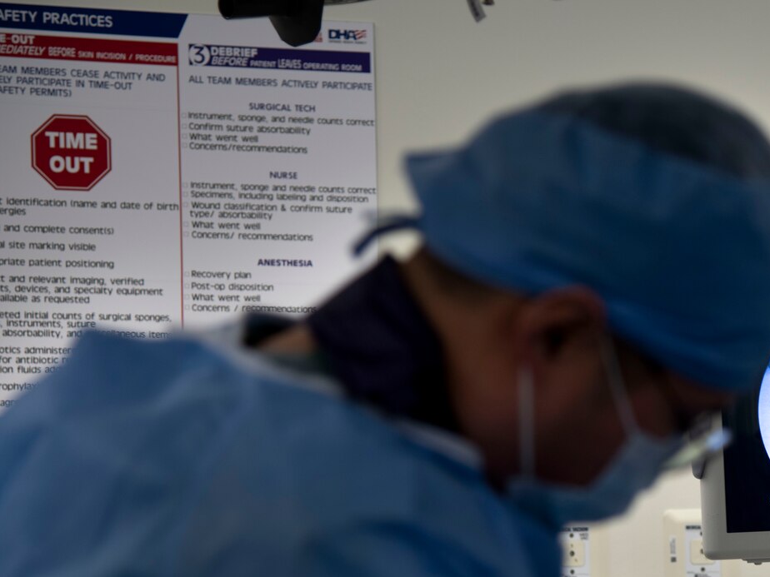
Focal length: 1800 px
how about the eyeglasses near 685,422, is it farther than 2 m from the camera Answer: no
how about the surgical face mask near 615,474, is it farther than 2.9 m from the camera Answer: no
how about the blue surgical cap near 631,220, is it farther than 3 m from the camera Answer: no
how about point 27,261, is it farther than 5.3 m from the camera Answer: no
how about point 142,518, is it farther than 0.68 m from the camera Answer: yes
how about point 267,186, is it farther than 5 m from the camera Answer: no
